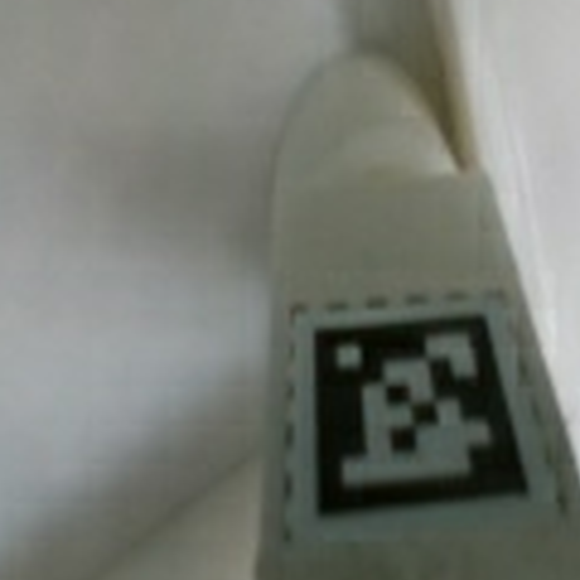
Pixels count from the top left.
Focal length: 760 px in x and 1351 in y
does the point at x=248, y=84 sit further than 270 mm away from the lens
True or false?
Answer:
False
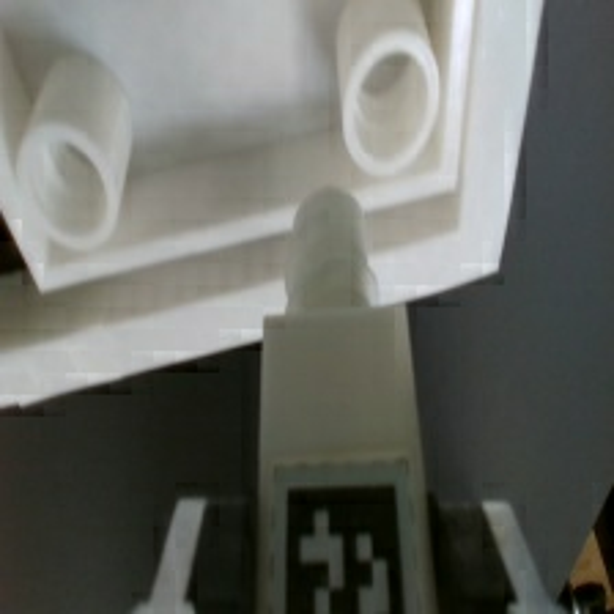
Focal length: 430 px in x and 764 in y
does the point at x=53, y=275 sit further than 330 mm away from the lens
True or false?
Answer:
False
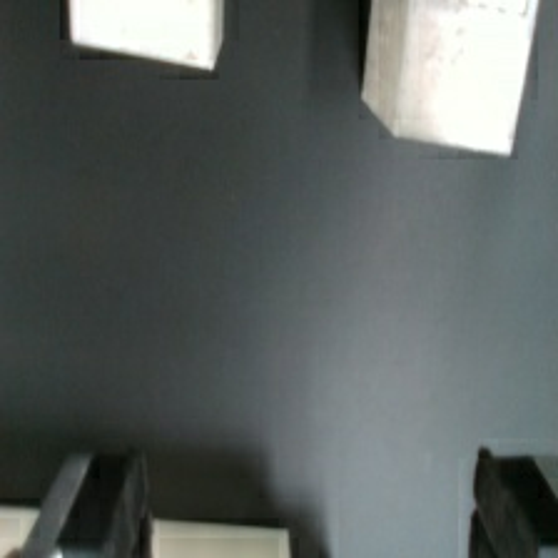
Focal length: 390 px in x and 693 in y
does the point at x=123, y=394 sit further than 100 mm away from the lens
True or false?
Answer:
True
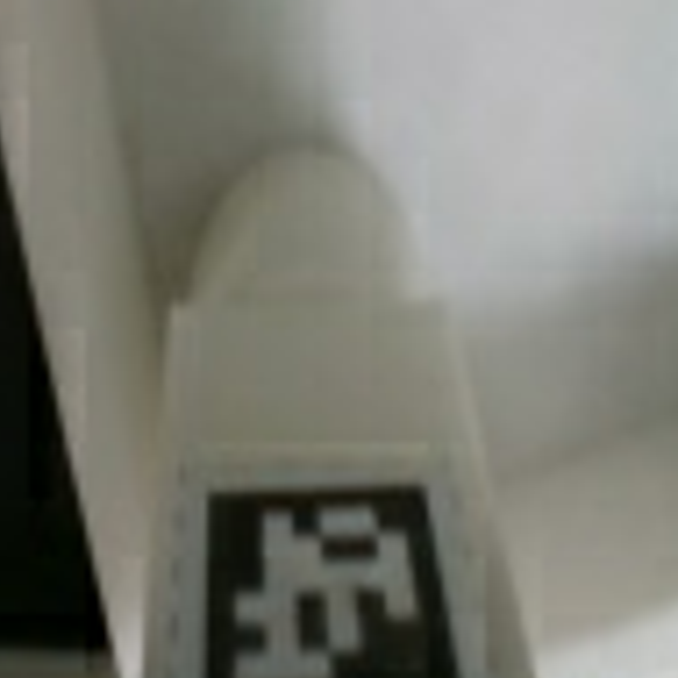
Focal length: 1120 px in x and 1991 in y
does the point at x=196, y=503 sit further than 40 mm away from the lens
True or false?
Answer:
True
